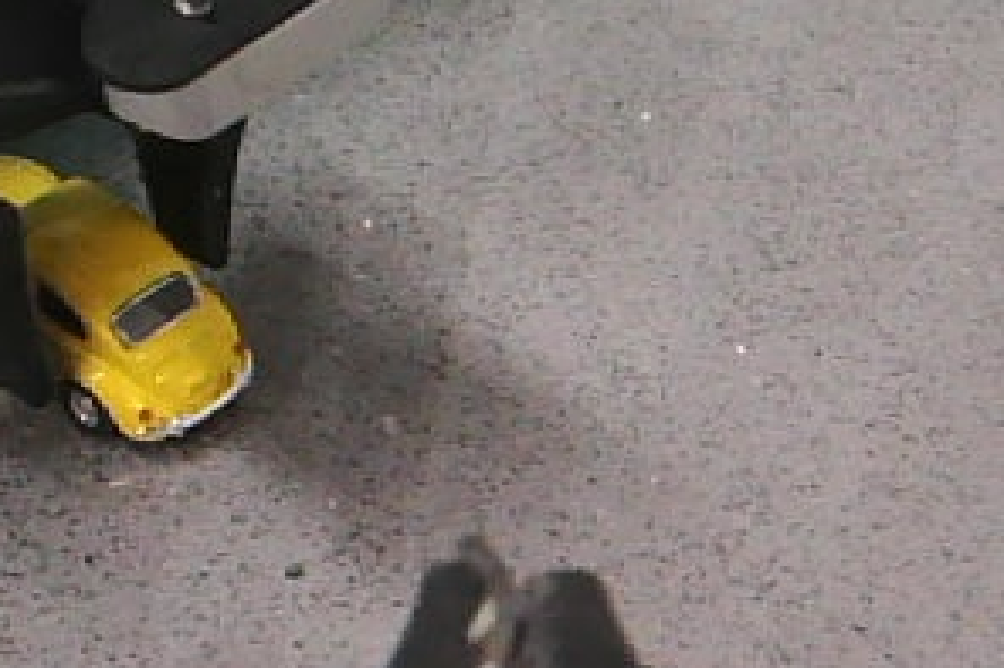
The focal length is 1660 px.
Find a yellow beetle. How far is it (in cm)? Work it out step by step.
Position in the image: (144, 334)
Opposite edges: (69, 178), (182, 432)
Span in pixels = √((182 − 69)² + (432 − 178)²) = 278 px
Real span ≈ 7.4 cm
Distance from the camera = focal length × real span / span in pixels = 1660 × 7.4 / 278 = 44.2 cm
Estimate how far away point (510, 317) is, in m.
0.49
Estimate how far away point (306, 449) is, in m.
0.44
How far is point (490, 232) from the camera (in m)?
0.52
